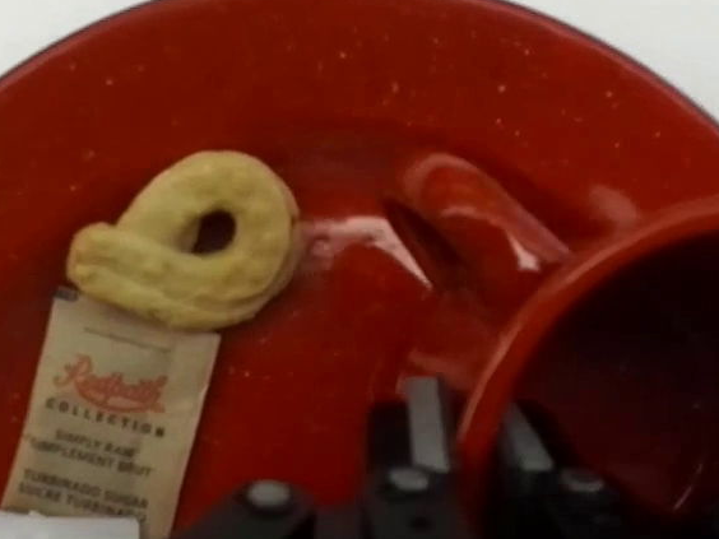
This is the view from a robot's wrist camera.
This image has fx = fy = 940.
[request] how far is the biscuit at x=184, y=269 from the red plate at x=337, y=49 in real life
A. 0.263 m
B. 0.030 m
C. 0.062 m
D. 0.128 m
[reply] C.
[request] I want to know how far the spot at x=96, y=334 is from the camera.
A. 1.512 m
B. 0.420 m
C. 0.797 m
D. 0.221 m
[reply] D.
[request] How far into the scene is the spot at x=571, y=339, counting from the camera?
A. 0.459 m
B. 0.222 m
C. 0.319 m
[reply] B.
